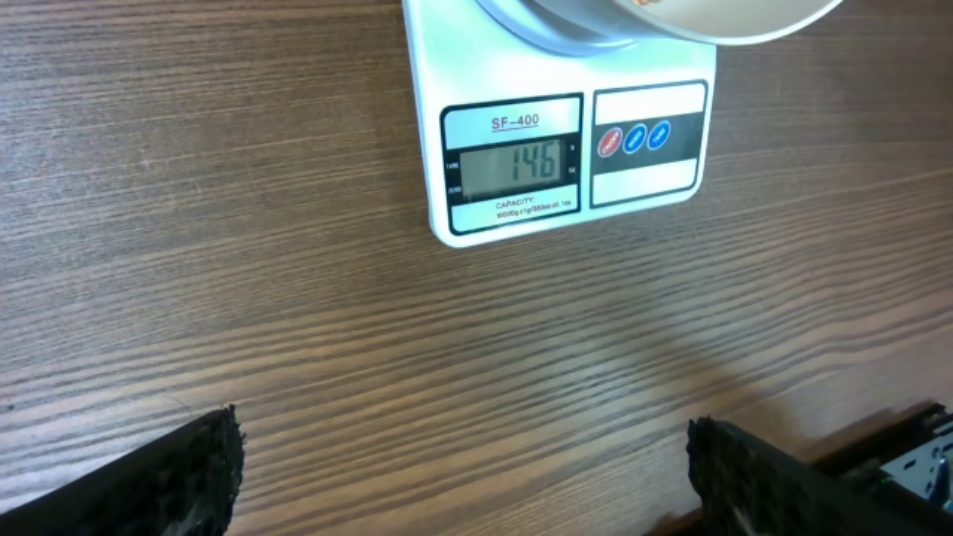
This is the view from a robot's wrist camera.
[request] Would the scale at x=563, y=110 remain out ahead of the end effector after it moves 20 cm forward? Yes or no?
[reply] No
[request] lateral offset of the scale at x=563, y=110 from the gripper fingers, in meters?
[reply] Right: 0.039 m
